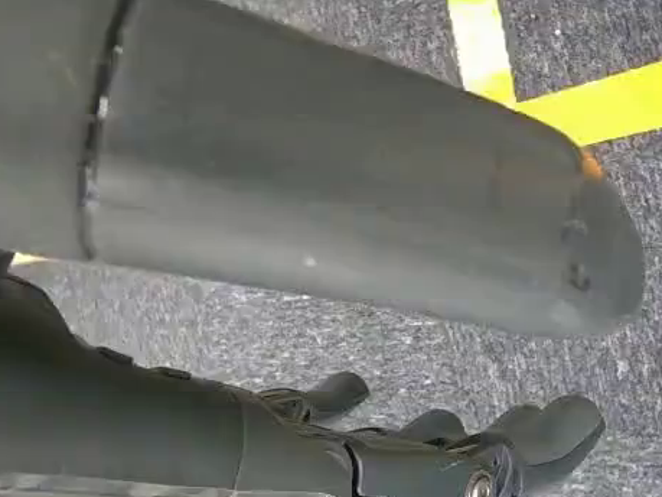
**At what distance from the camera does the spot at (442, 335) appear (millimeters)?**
The camera is 729 mm from the spot at (442, 335).

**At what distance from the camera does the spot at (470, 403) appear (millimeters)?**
The camera is 713 mm from the spot at (470, 403).

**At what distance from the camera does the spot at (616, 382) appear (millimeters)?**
The camera is 584 mm from the spot at (616, 382).

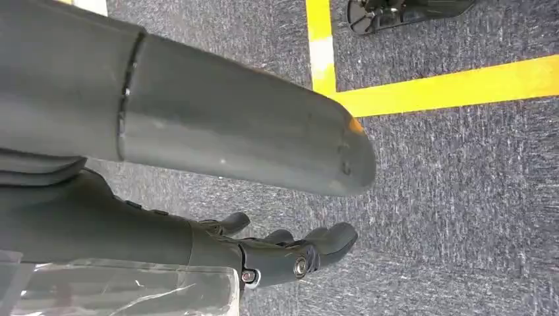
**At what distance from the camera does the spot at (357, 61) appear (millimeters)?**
The camera is 581 mm from the spot at (357, 61).

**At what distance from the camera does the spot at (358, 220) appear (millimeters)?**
The camera is 632 mm from the spot at (358, 220).

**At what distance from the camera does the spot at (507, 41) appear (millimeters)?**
The camera is 436 mm from the spot at (507, 41).

